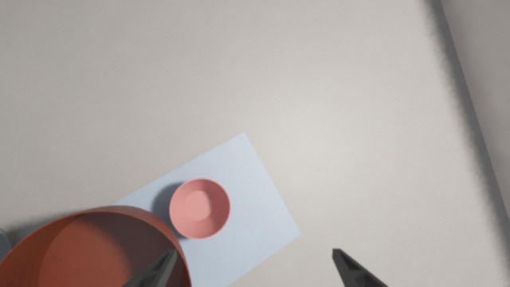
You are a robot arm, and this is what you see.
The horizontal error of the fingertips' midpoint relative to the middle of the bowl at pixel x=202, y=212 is 0.7 cm.
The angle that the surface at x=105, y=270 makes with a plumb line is 90°.
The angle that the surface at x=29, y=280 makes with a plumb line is 4°.
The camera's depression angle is 73°.
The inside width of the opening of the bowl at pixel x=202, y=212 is 8.7 cm.
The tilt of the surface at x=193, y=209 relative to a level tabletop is 0°.
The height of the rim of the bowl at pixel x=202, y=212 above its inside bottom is 4.7 cm.
